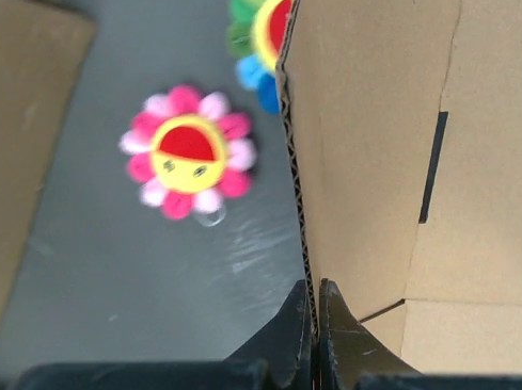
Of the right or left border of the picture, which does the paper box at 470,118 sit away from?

left

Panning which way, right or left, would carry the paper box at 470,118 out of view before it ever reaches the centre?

left

